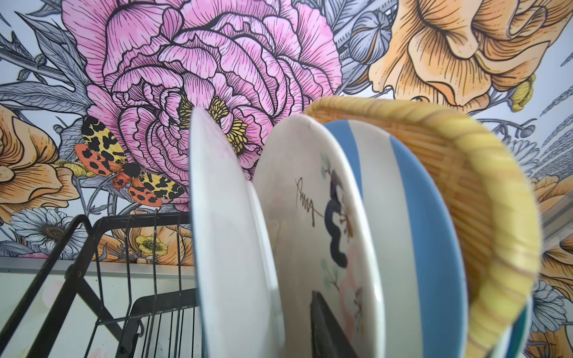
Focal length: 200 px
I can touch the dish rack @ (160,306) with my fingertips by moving 0.196 m to the left, 0.222 m down and 0.155 m forward.
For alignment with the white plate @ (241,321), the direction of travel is left.
